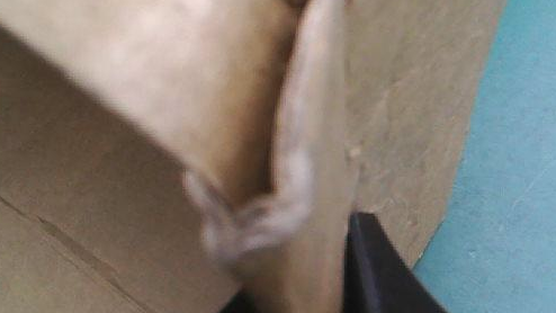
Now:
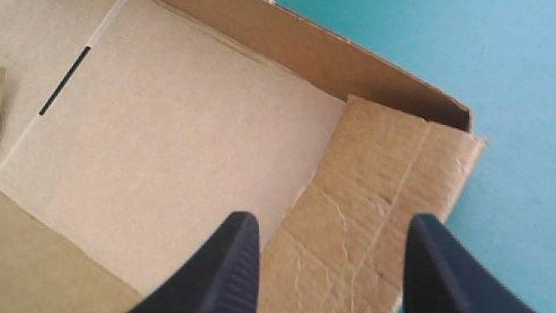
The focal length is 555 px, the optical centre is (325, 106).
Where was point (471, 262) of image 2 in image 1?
on the gripper
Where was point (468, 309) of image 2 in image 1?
on the gripper
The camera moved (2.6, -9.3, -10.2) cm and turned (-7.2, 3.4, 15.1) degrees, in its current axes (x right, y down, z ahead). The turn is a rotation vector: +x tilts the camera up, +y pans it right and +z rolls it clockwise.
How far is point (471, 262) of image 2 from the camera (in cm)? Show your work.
In image 1: it moves with the camera, so can't triangulate
Depth ≈ 9.7 cm
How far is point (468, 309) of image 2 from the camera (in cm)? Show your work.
In image 1: it moves with the camera, so can't triangulate
Depth ≈ 8.2 cm
